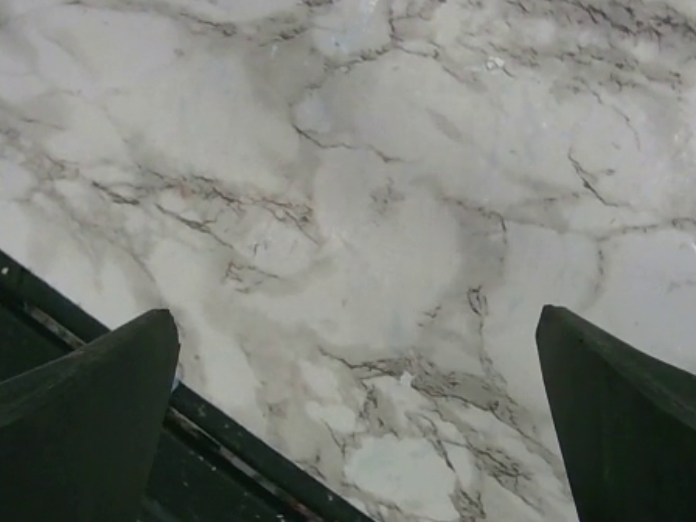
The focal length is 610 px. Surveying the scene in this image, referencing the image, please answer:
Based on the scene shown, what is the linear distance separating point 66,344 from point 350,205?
0.189 meters

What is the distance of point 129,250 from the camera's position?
0.328m

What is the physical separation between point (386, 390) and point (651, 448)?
20.9 centimetres

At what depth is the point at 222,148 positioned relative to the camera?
301 mm

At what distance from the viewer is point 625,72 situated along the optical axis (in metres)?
0.236

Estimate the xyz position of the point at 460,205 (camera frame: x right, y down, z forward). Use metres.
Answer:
(0.050, -0.024, 0.267)

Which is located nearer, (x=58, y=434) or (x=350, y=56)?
(x=58, y=434)

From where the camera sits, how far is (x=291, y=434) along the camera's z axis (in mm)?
312

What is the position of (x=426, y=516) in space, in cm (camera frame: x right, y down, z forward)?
(3.8, 12.3, 29.4)

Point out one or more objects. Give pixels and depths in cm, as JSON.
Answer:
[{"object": "black rail", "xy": [20, 317], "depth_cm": 36.1}]

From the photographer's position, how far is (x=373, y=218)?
28.1 cm

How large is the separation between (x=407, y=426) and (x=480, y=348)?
0.053 m

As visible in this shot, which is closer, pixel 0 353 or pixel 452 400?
pixel 452 400

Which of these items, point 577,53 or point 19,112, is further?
point 19,112

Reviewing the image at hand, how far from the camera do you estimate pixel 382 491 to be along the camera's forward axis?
300 millimetres

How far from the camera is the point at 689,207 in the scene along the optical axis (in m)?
0.236

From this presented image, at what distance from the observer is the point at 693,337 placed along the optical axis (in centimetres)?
24.3

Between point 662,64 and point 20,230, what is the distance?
33.5cm
